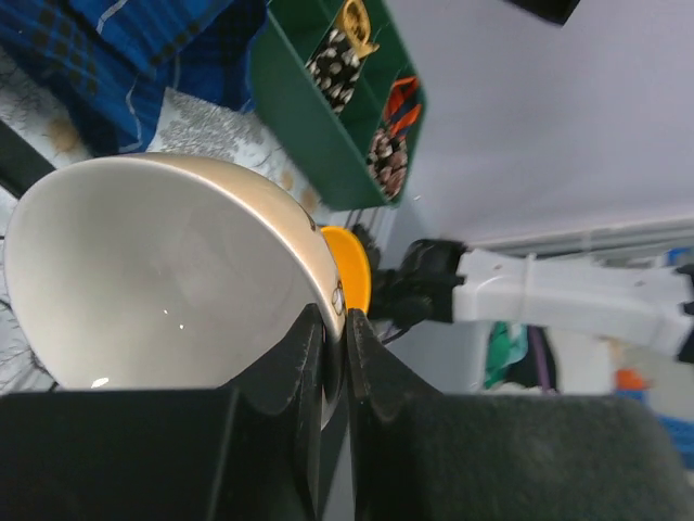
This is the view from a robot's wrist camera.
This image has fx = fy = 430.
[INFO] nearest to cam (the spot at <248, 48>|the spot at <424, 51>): The spot at <248, 48>
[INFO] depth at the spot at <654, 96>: 20.7 inches
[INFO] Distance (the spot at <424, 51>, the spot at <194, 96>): 14.0 inches
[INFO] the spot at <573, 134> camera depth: 23.4 inches
